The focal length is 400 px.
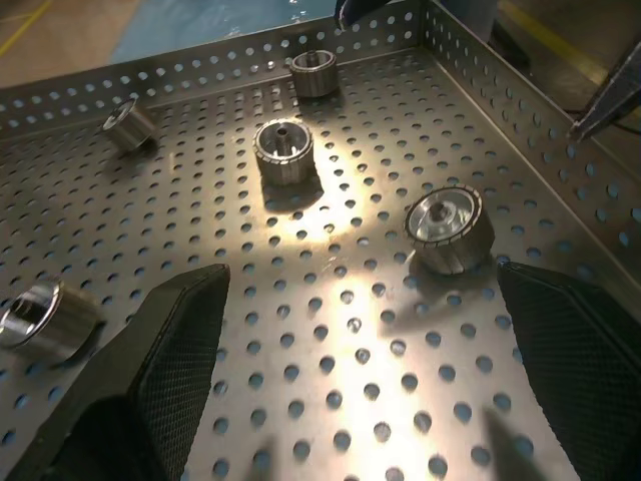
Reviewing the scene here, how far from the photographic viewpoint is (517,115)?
0.226m

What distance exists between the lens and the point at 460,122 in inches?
10.29

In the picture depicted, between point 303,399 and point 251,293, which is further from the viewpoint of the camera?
point 251,293

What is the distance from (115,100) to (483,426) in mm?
369

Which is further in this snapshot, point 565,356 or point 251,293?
point 251,293

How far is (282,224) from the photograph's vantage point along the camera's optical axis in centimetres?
22.5

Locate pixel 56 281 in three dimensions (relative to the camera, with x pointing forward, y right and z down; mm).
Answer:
(194, -130, 17)

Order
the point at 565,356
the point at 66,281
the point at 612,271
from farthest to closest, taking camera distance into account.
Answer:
1. the point at 66,281
2. the point at 612,271
3. the point at 565,356

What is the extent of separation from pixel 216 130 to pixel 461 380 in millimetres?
249

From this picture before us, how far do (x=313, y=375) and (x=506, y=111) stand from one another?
19.6cm

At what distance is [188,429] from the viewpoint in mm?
73

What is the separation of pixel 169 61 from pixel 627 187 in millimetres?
338

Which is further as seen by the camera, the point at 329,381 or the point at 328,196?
the point at 328,196

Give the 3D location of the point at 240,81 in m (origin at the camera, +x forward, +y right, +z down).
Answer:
(0.341, -0.067, -0.144)

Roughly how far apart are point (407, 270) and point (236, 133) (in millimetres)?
178

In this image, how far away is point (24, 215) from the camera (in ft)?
0.899

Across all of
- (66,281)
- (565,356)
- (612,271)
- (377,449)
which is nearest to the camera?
(565,356)

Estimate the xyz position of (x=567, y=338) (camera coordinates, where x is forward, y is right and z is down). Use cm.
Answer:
(7.4, 4.8, 1.8)

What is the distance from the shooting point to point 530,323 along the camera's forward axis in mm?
87

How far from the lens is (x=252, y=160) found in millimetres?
270

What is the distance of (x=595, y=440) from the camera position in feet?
0.220

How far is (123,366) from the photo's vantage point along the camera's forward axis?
61 millimetres

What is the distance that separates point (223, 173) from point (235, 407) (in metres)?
0.159
